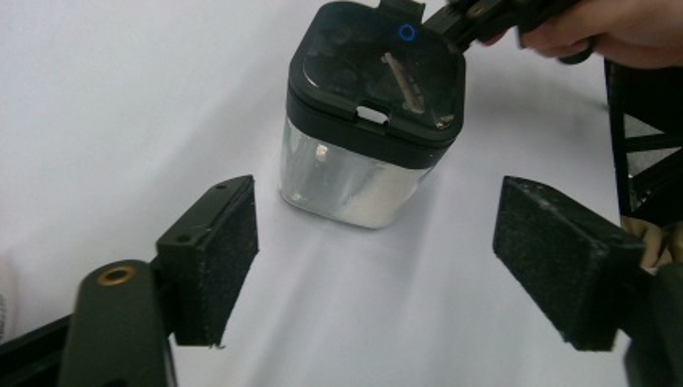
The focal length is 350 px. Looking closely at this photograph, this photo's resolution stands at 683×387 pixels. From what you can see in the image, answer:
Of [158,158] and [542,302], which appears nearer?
[542,302]

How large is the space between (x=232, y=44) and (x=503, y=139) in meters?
0.217

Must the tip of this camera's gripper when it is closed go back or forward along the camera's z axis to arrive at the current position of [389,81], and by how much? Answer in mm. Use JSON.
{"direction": "forward", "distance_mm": 30}

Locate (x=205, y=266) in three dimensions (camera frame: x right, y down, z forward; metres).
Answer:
(-0.027, 0.014, 0.069)

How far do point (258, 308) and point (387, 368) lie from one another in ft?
0.227

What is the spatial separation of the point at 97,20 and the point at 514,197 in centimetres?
29.0

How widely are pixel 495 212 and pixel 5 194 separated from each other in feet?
0.905

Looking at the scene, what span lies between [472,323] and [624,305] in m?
0.132

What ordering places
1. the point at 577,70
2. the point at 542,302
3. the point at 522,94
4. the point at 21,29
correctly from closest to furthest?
the point at 542,302 → the point at 21,29 → the point at 522,94 → the point at 577,70

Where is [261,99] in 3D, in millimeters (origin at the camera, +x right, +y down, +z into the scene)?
(-55, -65, 239)

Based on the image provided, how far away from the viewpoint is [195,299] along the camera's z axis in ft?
0.227

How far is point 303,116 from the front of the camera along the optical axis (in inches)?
5.51

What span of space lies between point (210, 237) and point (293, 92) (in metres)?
0.082

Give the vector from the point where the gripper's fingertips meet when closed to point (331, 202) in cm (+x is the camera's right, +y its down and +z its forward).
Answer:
(-1.5, 0.3, 7.3)

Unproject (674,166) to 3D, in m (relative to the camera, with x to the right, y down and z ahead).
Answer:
(1.109, -0.090, 1.159)

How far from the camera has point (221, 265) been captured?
76 mm

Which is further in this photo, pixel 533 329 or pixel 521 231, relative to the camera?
pixel 533 329

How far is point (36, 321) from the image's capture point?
5.83 inches

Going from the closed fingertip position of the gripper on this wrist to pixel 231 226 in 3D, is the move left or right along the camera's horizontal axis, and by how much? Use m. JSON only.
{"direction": "left", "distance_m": 0.035}

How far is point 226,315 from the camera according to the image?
81mm

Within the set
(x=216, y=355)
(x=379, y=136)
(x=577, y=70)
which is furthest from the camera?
(x=577, y=70)

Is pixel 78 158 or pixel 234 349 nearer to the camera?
pixel 234 349

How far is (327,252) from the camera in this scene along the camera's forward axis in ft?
0.633

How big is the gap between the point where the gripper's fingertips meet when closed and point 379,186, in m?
0.054

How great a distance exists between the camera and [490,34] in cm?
19.4

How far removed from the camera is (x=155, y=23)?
9.98 inches

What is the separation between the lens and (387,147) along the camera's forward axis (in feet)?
0.463
